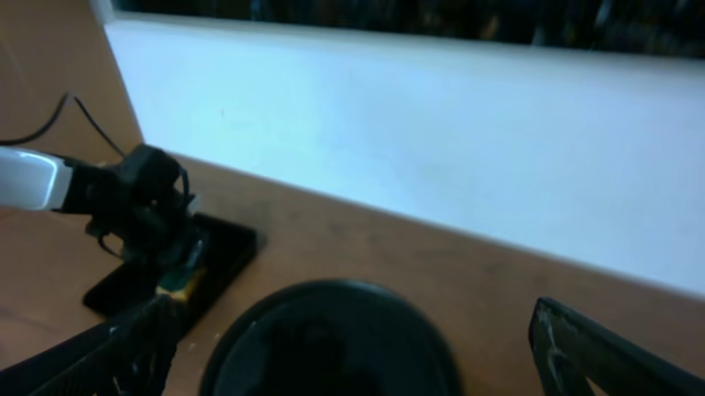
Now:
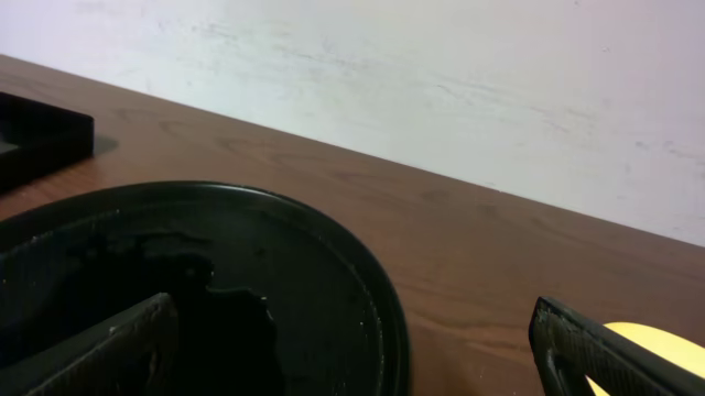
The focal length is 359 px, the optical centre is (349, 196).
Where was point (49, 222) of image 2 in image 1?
[253, 318]
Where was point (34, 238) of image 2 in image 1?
[249, 328]
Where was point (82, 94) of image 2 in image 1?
[232, 188]
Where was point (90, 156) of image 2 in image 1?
[255, 255]
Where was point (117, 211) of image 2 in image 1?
[285, 306]
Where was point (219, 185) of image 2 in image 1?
[340, 281]
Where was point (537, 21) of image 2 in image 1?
[572, 138]
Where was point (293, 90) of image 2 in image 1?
[380, 182]
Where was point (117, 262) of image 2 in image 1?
[293, 344]
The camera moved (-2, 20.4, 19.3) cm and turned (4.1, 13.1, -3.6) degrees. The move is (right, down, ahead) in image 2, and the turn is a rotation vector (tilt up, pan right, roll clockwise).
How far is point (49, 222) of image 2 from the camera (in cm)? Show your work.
In image 1: (253, 318)
Lens distortion: small
Corrected for the turn = (253, 318) rotated by (-4.1, -13.1, 3.6) degrees = (143, 351)
Disparity in y = 351 - 222 = 129 px
Pixels from centre = 351 - 196 = 155 px
Depth = (focal length * move down - pixels from centre * move ahead) / disparity = (359 * 20.4 - 155 * 19.3) / 129 = (7323.6 - 2991.5) / 129 = 4332.1 / 129 = 33.6 cm
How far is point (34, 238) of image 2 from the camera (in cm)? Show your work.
In image 1: (249, 328)
Lens distortion: small
Corrected for the turn = (249, 328) rotated by (-4.1, -13.1, 3.6) degrees = (137, 363)
Disparity in y = 363 - 238 = 125 px
Pixels from centre = 363 - 196 = 167 px
Depth = (focal length * move down - pixels from centre * move ahead) / disparity = (359 * 20.4 - 167 * 19.3) / 125 = (7323.6 - 3223.1) / 125 = 4100.5 / 125 = 32.8 cm
